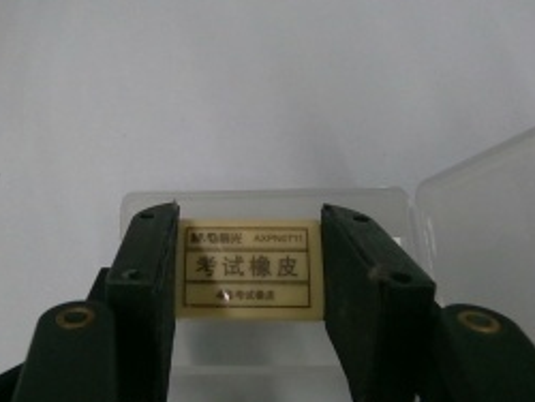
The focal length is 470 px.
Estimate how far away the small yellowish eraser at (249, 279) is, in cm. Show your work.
Real span ≈ 1.8 cm
Endpoints: (249, 221), (249, 317)
Span in pixels = 317 - 221 = 96 px
Depth = focal length * real span / span in pixels = 470 * 1.8 / 96 = 8.8 cm
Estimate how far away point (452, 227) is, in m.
0.133
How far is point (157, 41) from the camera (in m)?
0.162
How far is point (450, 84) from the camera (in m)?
0.150
